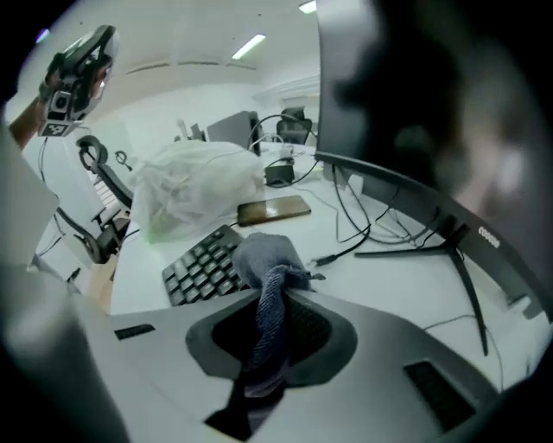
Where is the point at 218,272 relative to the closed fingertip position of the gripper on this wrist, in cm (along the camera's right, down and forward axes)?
(-6.9, 1.2, 4.8)

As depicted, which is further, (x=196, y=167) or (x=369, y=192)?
(x=369, y=192)

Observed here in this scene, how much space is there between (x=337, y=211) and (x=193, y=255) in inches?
11.17

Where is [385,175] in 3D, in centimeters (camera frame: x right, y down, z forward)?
(15.0, -6.5, 14.4)

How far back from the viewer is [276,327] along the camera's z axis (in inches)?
3.12

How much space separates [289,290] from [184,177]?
9.86 inches

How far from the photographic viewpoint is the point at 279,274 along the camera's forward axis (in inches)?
3.80

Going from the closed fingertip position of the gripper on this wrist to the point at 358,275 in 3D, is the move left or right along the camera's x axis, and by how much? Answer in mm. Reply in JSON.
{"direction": "right", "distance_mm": 119}

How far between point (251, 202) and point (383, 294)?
11.80 inches

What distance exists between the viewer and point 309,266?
17.5cm

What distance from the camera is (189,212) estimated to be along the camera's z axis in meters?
0.22

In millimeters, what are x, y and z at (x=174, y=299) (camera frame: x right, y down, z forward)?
(-132, 100, 128)

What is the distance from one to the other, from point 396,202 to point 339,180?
15.6cm

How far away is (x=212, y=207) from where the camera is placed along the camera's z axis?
23.9 cm

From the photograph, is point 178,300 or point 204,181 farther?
point 204,181

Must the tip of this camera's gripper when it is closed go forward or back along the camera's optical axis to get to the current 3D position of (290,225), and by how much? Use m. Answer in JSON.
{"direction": "forward", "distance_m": 0.140}

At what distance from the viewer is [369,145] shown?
0.477ft

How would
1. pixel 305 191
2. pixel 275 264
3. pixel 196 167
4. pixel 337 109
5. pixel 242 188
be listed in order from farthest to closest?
1. pixel 305 191
2. pixel 242 188
3. pixel 196 167
4. pixel 337 109
5. pixel 275 264

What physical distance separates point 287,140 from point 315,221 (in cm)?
154.8

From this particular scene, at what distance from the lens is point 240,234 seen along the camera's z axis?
0.775 feet

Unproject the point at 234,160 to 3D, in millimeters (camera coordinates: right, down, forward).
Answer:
(-85, -124, 242)

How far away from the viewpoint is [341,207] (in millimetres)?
280

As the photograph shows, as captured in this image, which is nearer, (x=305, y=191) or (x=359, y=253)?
(x=359, y=253)

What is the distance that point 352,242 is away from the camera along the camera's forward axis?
202mm

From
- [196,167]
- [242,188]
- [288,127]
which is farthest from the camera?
[288,127]

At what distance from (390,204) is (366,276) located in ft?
0.72

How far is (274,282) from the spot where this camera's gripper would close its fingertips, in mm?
16
